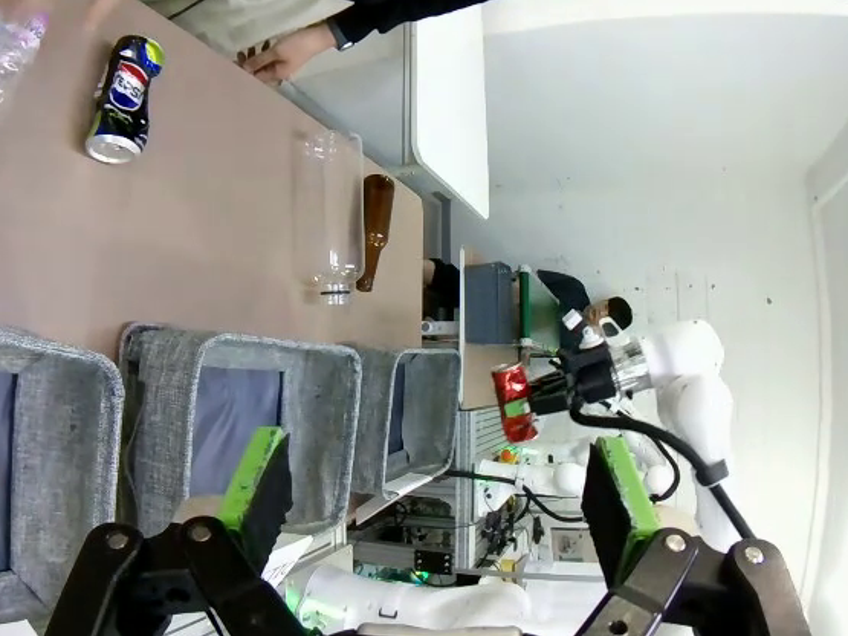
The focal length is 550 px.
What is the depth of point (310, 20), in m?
0.705
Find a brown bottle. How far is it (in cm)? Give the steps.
Pixel: (378, 185)
Endpoints: (371, 287), (380, 174)
Size in the image = √((380 - 371)² + (287 - 174)²) = 113 px
True size ≈ 19.1 cm
Depth = focal length · true size / size in the image = 550 · 19.1 / 113 = 93.0 cm
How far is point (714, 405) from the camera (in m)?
0.726
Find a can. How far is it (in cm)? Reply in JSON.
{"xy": [116, 139], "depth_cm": 40.9}
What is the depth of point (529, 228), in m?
3.489
